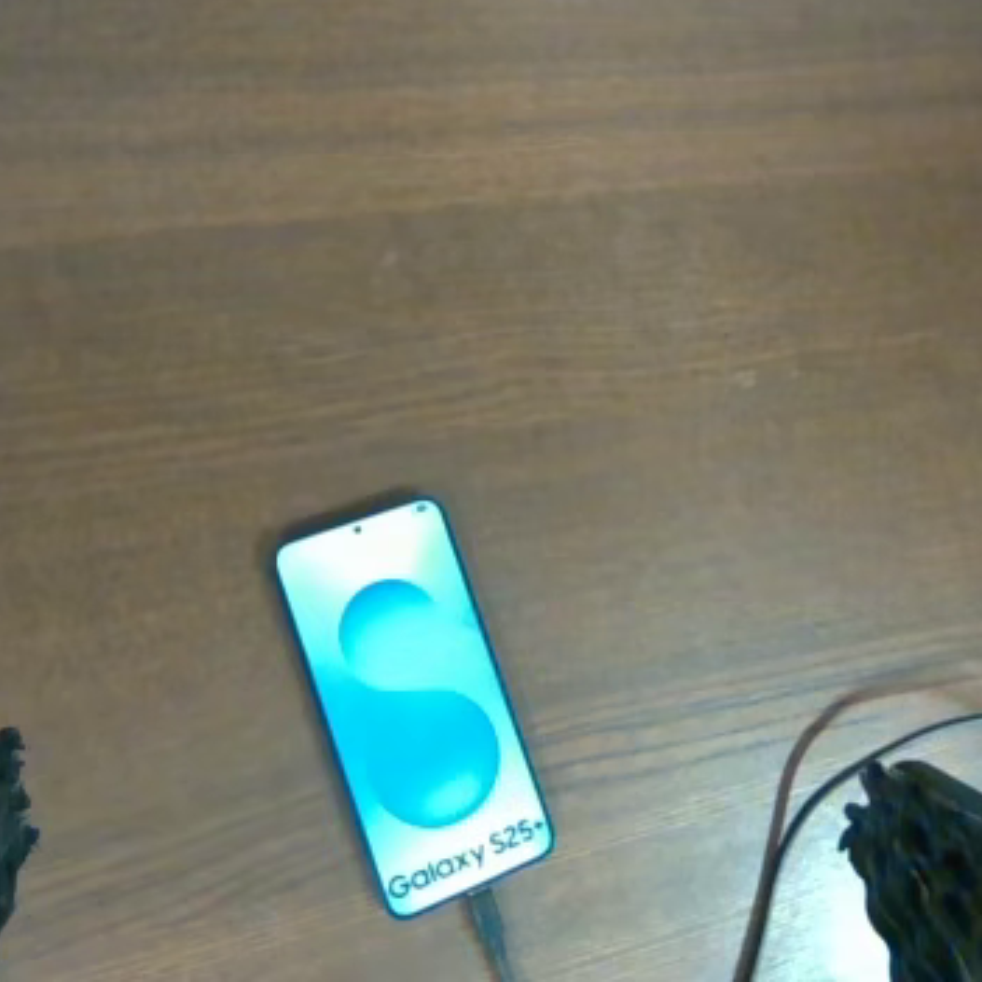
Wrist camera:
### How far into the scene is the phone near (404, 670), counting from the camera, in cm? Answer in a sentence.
In camera coordinates, the phone near (404, 670) has a depth of 37.2 centimeters.

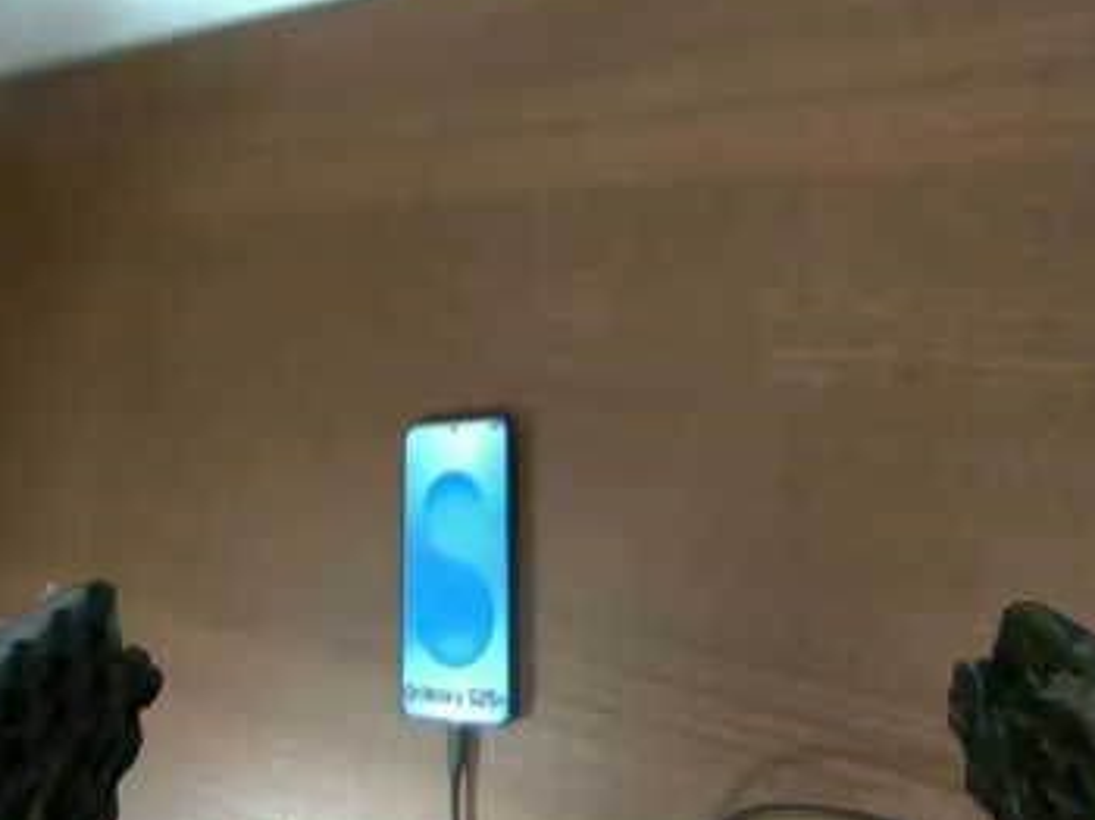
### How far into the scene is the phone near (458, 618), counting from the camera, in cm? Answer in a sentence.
In camera coordinates, the phone near (458, 618) has a depth of 54.2 centimeters.

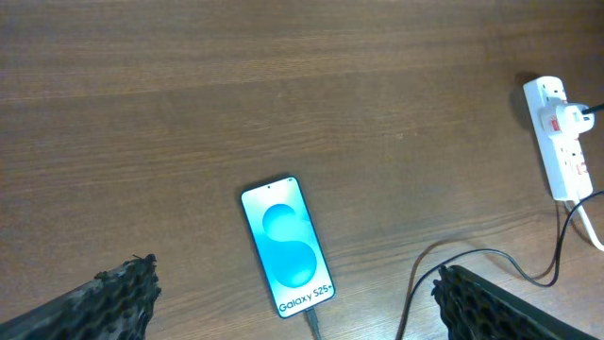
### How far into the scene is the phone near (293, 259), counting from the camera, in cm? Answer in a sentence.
In camera coordinates, the phone near (293, 259) has a depth of 36.9 centimeters.

